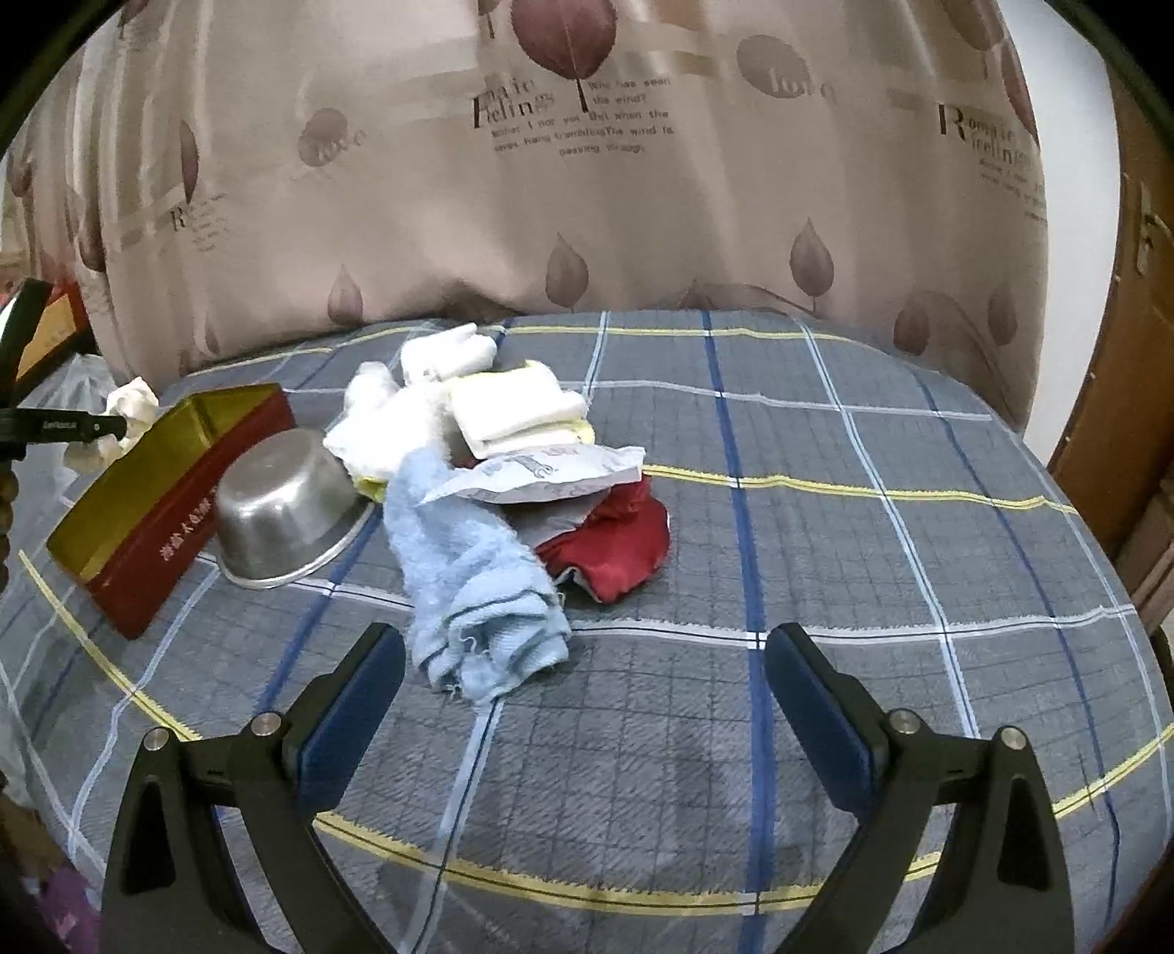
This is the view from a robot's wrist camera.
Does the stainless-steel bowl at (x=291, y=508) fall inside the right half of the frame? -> No.
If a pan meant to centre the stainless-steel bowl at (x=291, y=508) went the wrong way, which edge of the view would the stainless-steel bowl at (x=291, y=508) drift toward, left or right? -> Left.
